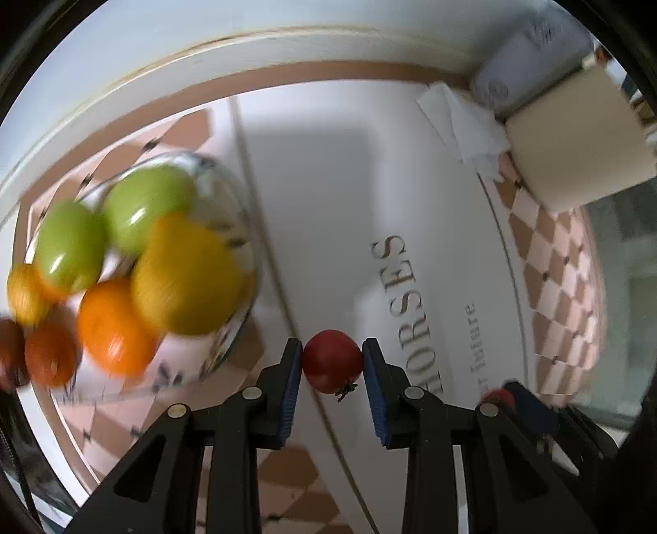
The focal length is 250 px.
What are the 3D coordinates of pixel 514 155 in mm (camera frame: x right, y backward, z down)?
(232, -227, -156)

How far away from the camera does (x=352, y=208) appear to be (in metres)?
0.187

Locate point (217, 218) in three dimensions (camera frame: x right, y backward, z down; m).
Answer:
(-0.075, -0.153, -0.041)

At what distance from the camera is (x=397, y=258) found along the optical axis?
191 mm

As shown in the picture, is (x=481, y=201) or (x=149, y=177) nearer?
(x=149, y=177)

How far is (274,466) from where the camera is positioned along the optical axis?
157 mm

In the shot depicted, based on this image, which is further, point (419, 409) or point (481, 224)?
point (481, 224)

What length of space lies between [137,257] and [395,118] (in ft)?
0.807

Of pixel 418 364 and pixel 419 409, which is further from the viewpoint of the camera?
pixel 418 364

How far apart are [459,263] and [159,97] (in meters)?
0.334

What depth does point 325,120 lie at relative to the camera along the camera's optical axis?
19.0 centimetres

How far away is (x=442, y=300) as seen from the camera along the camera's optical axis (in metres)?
0.195

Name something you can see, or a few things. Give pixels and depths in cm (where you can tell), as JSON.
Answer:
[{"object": "yellow lemon", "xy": [189, 275], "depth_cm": 10.2}, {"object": "glass bowl", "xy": [207, 162]}, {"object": "small red tomato", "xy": [331, 362], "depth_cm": 10.5}]

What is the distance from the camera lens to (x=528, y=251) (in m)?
0.226

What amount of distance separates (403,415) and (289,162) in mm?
183

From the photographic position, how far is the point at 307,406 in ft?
0.551

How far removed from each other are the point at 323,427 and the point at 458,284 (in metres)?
0.162

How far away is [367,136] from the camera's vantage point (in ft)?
0.645
